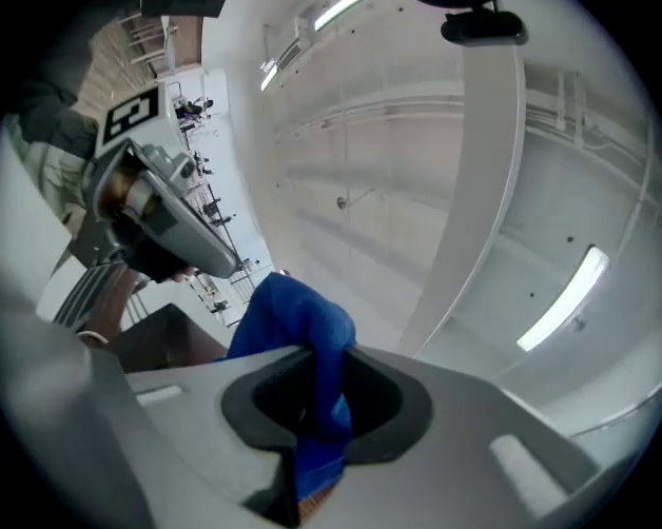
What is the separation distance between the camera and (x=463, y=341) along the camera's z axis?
6.911 feet

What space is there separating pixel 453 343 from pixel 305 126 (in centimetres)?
514.0

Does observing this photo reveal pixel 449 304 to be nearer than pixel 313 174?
Yes

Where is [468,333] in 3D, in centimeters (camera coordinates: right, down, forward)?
(240.4, 120.2, 213.5)

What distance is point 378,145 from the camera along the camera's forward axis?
197.6 centimetres

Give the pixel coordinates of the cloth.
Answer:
(307, 333)

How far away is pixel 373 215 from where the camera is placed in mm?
2558

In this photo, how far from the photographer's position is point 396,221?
2.295m

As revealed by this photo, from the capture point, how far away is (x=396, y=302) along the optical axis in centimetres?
285.9

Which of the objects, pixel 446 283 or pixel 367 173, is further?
pixel 367 173

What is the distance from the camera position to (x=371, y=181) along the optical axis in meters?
2.341

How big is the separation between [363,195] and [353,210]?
354mm

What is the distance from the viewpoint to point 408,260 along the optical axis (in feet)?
7.841

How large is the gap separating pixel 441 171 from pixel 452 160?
0.622ft

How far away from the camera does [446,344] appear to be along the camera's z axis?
7.334 ft

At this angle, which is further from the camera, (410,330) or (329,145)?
(329,145)

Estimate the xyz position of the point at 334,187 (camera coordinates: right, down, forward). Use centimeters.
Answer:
(7.1, -150.0, 290.5)

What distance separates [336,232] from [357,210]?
779 mm
